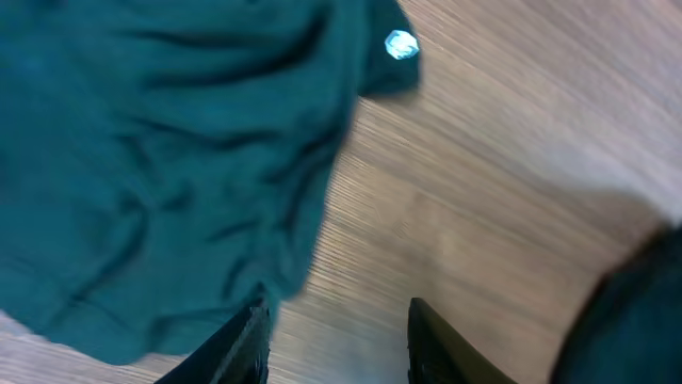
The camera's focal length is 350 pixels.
The nearer to the camera, of the small white logo and the garment @ <178, 100>, is the garment.
For the small white logo, the width is 2.3 cm.
